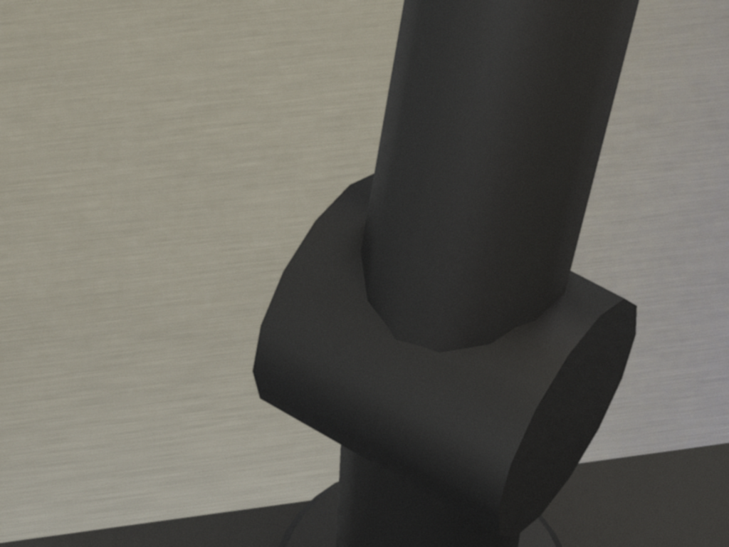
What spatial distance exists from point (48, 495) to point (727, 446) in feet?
3.083

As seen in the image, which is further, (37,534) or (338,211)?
(37,534)

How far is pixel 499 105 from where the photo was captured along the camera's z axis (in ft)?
2.255

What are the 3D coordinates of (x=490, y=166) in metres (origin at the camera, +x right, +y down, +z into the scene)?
(0.039, -0.033, 0.703)

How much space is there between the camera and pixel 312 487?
1857 millimetres

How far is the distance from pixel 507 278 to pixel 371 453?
93 millimetres

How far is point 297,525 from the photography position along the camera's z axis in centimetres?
93.1

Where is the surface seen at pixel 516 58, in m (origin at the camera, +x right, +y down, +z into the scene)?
(0.045, -0.064, 0.676)

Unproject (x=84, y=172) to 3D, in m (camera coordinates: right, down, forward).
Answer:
(-0.258, -0.093, 2.078)

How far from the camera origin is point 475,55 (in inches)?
26.76

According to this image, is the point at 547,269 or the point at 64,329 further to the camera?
the point at 64,329

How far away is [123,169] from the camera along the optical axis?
81.98 inches

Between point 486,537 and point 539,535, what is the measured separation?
0.319 ft

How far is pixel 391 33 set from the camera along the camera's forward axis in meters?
2.213

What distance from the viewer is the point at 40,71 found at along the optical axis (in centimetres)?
216.1

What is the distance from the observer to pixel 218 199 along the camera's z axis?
2.062 meters

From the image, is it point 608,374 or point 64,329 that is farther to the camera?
point 64,329

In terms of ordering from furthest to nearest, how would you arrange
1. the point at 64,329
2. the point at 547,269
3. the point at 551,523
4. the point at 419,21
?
the point at 64,329, the point at 551,523, the point at 547,269, the point at 419,21

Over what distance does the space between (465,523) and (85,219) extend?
1.259 m

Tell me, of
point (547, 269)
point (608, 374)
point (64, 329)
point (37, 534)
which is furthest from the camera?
point (64, 329)

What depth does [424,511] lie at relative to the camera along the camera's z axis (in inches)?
32.12

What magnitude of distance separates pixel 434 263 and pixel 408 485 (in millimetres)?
109

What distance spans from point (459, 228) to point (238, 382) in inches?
47.92
